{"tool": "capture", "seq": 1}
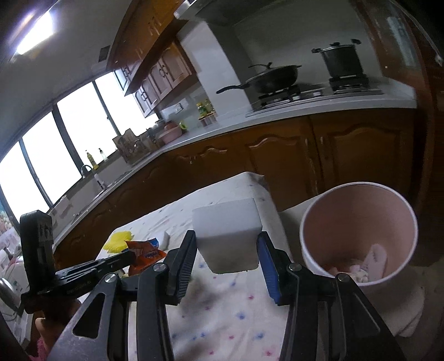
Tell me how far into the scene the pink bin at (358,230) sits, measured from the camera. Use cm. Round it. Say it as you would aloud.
twenty-eight centimetres
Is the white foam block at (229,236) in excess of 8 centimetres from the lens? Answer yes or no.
yes
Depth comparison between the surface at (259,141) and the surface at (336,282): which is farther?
the surface at (259,141)
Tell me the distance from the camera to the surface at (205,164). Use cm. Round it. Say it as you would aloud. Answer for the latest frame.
one hundred twenty-three centimetres
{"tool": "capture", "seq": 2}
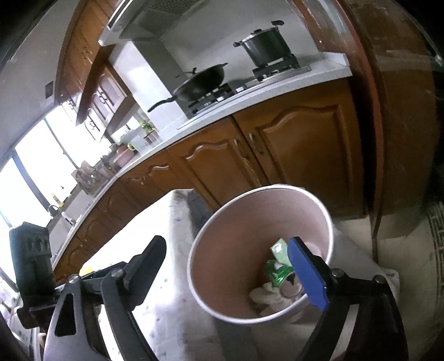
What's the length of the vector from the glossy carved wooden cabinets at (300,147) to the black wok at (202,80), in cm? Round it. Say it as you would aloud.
sixty centimetres
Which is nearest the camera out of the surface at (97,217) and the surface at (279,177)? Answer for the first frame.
the surface at (279,177)
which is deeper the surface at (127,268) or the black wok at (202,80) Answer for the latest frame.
the black wok at (202,80)
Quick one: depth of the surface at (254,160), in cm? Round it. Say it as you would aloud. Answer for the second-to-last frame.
ninety-two centimetres
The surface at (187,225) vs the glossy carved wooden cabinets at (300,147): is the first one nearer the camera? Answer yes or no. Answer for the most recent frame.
yes
